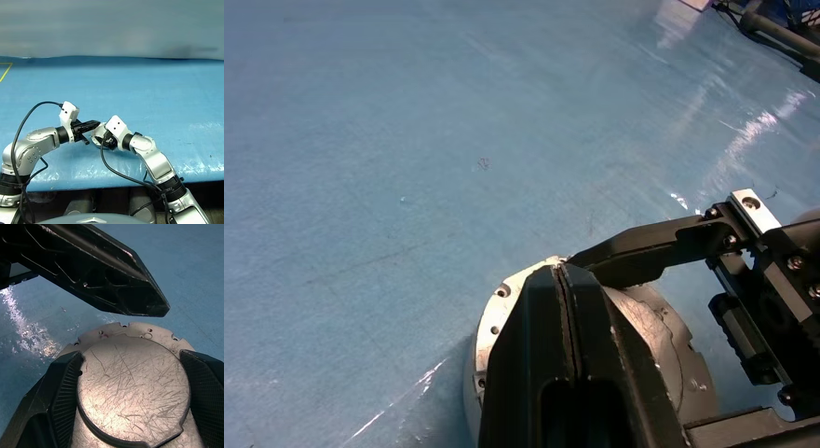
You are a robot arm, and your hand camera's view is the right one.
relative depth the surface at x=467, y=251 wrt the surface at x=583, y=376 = 13.8cm
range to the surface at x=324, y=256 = 17.3cm
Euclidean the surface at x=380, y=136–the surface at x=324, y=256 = 9.6cm
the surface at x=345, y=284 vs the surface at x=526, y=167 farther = The surface at x=526, y=167
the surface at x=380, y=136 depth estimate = 23.6cm
